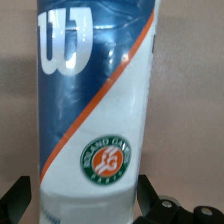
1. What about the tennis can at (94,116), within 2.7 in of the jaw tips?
No
